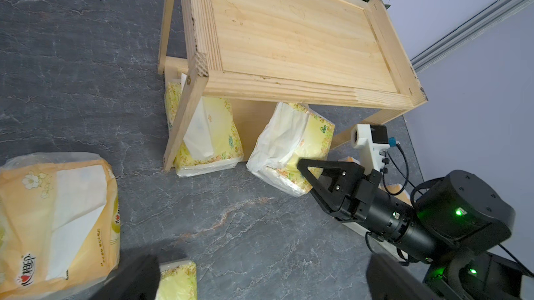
How far away does the orange-yellow box at column 52, row 229 sit from the point where this was shot?
Answer:
Looking through the camera, the orange-yellow box at column 52, row 229 is about 237 mm away.
is the orange-yellow box at column 52, row 229 on the gripper's right side
Answer:
no
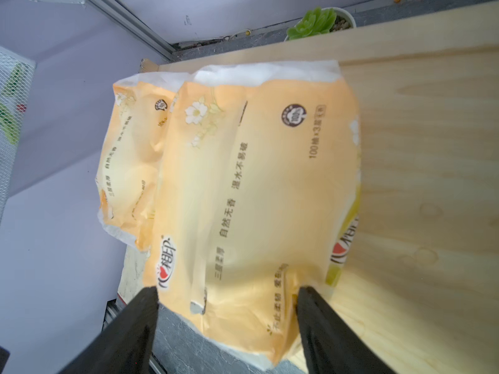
How far away does the small succulent at column 317, row 18 sit from the point where this was shot?
Answer:
Looking through the camera, the small succulent at column 317, row 18 is about 249 mm away.
is the small succulent at column 317, row 18 on the gripper's right side
Answer:
yes
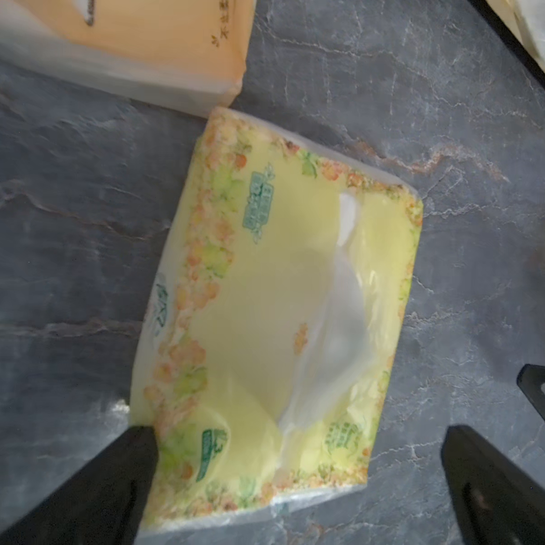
How far away does the loose lemon-yellow pack at column 279, row 283 sit from the point where this was shot?
Answer:
Looking through the camera, the loose lemon-yellow pack at column 279, row 283 is about 99 mm away.
